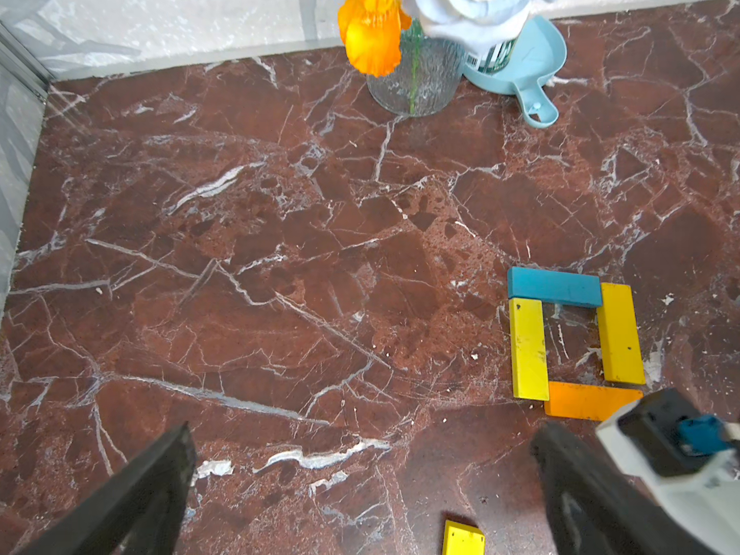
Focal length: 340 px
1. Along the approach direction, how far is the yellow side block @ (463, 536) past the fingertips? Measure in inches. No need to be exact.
3 in.
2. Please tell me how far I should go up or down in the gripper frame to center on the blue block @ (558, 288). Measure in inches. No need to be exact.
4 in down.
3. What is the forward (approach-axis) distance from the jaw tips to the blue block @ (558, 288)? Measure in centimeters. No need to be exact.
24 cm.
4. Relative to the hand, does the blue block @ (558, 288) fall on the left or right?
Right.
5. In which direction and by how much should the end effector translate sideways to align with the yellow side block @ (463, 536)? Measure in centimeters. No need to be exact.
8 cm right.
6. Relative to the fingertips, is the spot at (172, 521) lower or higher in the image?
Lower.
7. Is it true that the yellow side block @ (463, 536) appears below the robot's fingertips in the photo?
Yes.
